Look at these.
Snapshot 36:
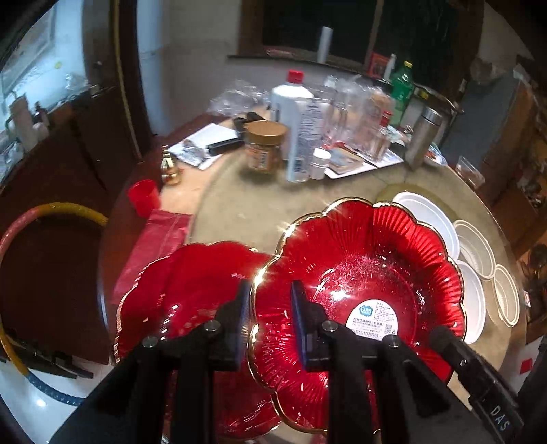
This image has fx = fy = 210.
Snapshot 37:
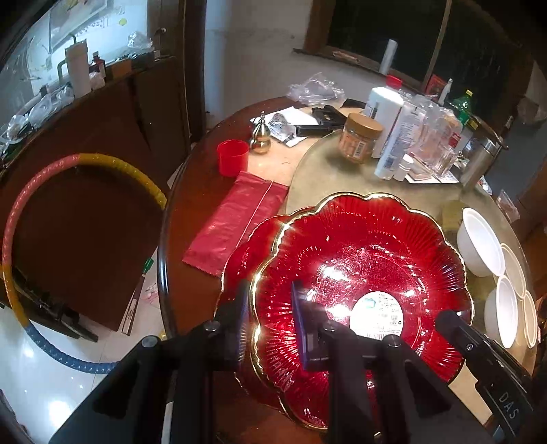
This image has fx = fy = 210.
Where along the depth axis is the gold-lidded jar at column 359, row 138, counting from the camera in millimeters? 319 mm.
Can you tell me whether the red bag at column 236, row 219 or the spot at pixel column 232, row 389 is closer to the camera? The spot at pixel column 232, row 389.
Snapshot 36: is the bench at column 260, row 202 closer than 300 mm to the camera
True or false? False.
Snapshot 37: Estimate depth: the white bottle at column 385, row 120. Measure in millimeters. 304 mm.
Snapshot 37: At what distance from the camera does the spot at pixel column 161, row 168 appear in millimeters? 1129 mm.
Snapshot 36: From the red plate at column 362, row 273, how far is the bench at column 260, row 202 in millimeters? 257 mm.
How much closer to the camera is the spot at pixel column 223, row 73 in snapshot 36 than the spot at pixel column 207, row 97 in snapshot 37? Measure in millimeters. 310 mm.
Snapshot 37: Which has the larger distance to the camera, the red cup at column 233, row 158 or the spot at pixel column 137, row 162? The spot at pixel column 137, row 162.
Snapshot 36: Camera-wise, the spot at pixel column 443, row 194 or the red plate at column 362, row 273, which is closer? The red plate at column 362, row 273.
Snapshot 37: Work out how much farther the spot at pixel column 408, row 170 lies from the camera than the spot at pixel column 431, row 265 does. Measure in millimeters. 209 mm.
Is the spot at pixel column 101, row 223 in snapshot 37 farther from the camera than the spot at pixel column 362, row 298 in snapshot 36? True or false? True.
